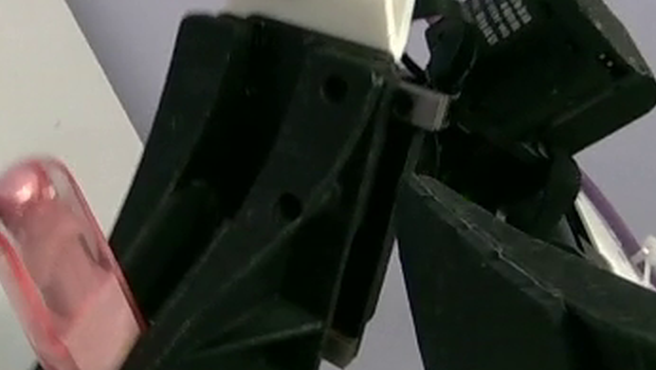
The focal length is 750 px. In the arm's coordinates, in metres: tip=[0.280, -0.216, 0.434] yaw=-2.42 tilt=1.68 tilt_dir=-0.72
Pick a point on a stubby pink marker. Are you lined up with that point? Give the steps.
Stubby pink marker: at (44, 241)
Going straight down, the gripper lands at: (82, 247)
Error right in the image ≈ -0.010 m
Error up in the image ≈ -0.004 m
Image right, in the arm's axes = (cos(yaw), sin(yaw)) = (cos(-2.42), sin(-2.42)) = (-0.751, -0.661)
Image up, in the arm's axes = (-sin(yaw), cos(yaw)) = (0.661, -0.751)
Move = error right × image right + error up × image up = -0.010 × (-0.751, -0.661) + (-0.004) × (0.661, -0.751) = (0.005, 0.010) m
Goal = tip + move = (0.280, -0.216) + (0.005, 0.010) = (0.285, -0.206) m
Distance to move = √(0.005² + 0.010²) = 0.011 m
Lined up (within 0.02 m)? 0.011 < 0.02, so yes
